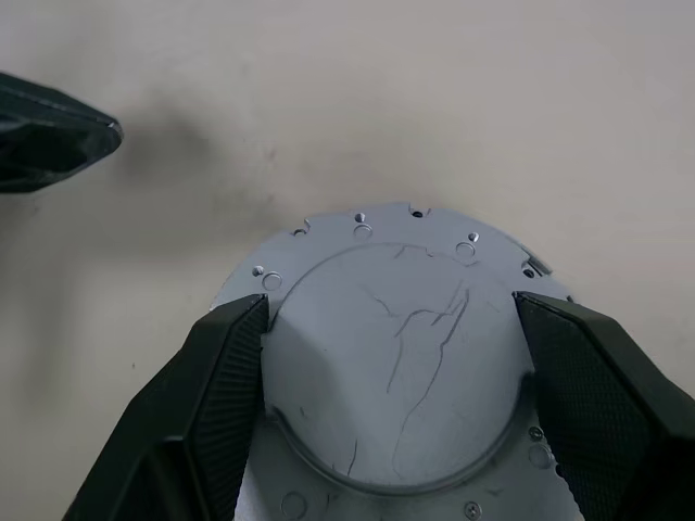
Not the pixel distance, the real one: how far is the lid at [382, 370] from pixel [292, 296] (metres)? I get 0.027 m.
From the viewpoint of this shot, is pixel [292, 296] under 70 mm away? No
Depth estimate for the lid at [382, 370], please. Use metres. The camera is 0.089 m from the lid at [382, 370].
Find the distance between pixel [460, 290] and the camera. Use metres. 0.099 m.
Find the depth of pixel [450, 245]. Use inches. Close to 4.2 in.
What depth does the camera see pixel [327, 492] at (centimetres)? Roughly 8.1 cm.
